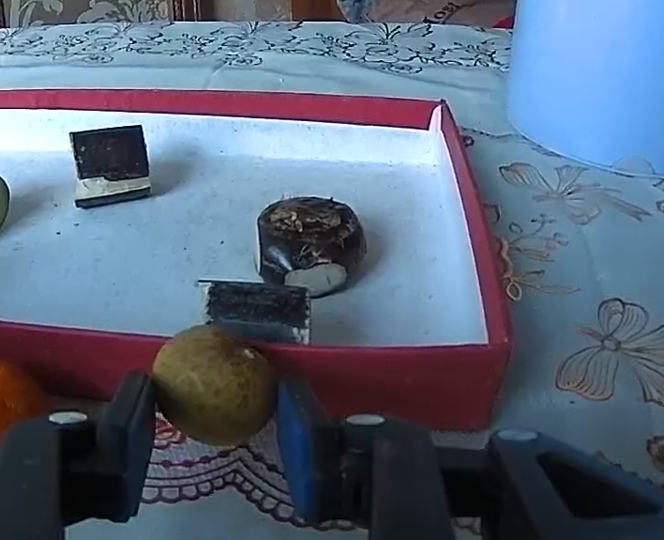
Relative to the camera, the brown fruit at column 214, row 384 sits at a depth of 0.14 meters.
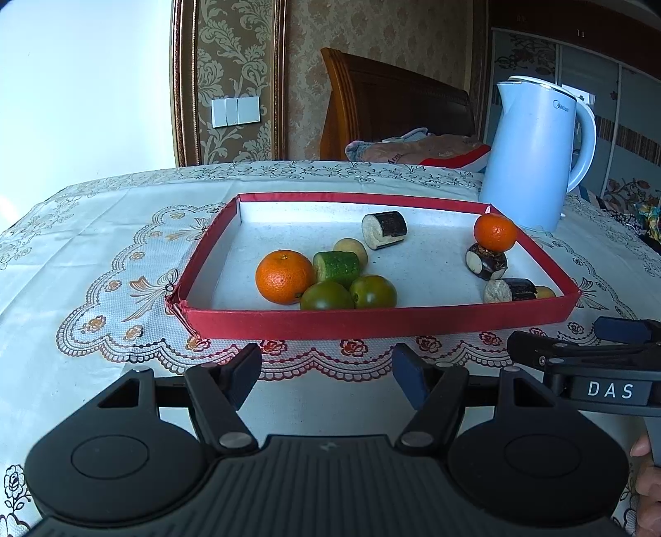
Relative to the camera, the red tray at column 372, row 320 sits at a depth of 0.19 meters.
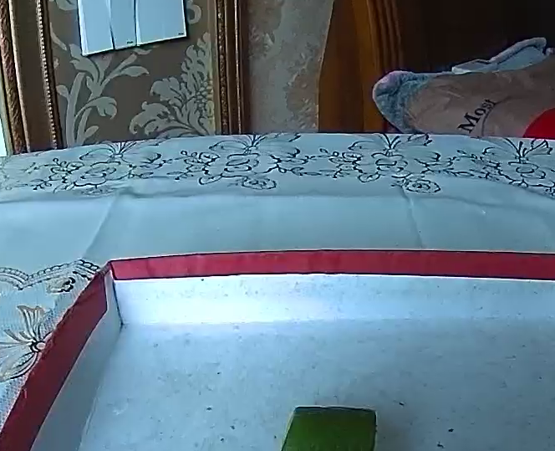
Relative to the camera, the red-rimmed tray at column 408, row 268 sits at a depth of 0.29 meters.
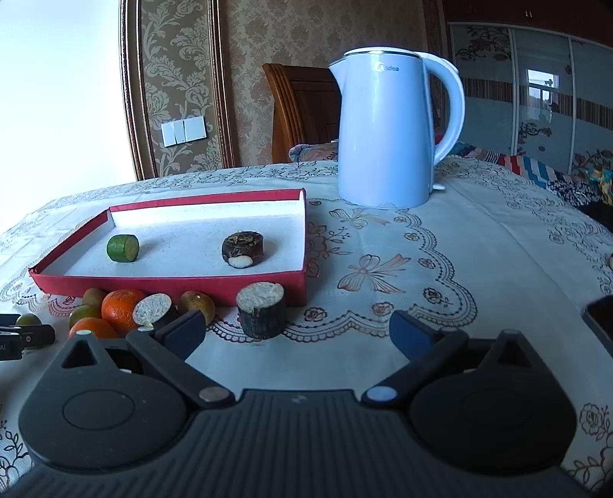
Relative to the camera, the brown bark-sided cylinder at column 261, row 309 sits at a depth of 0.18 meters.
